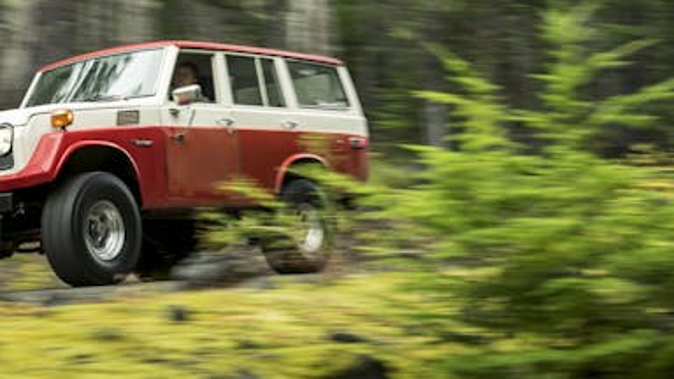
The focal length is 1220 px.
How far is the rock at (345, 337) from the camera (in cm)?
573.0
